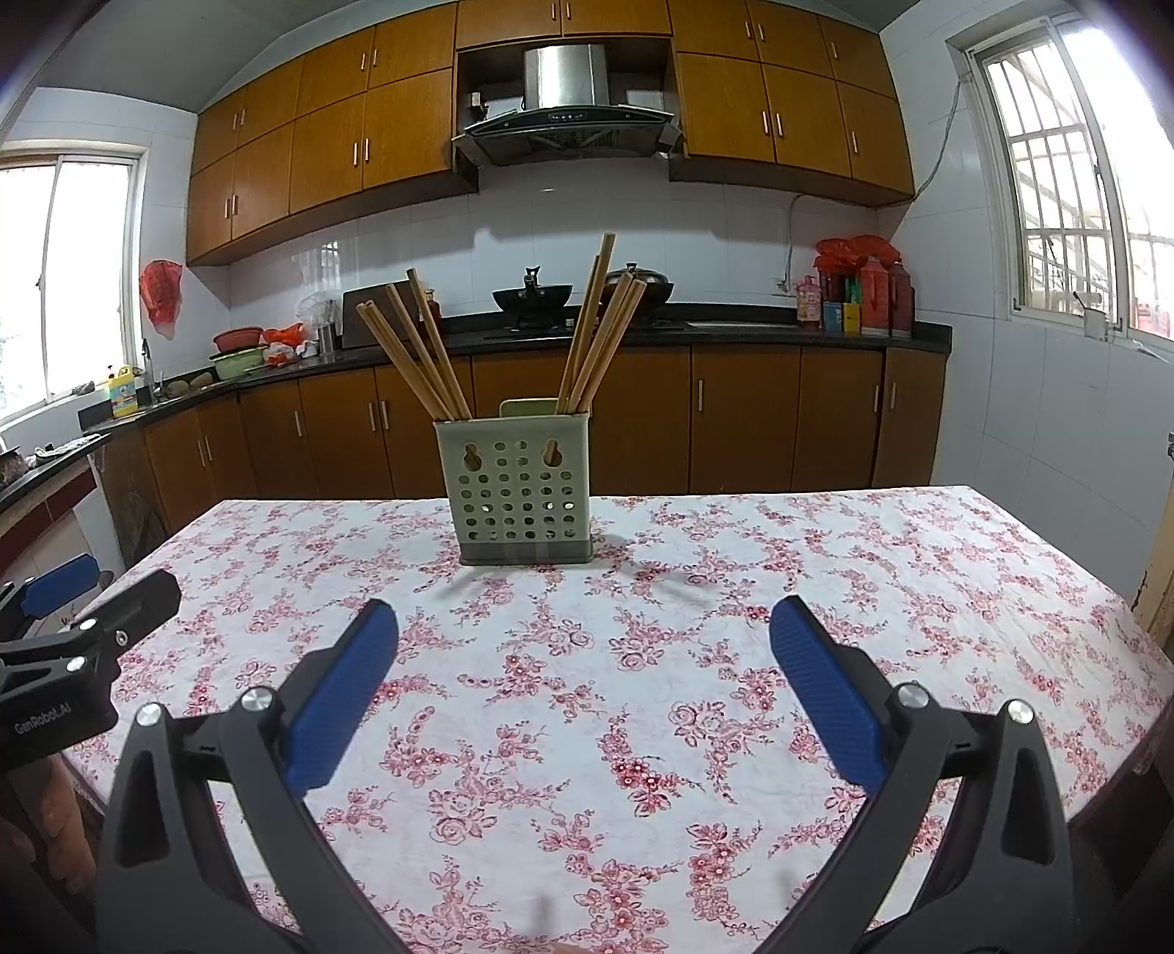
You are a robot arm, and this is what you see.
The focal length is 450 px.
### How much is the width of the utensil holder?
I'd put it at 5.0 in.

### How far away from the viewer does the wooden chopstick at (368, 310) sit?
Around 11.6 in.

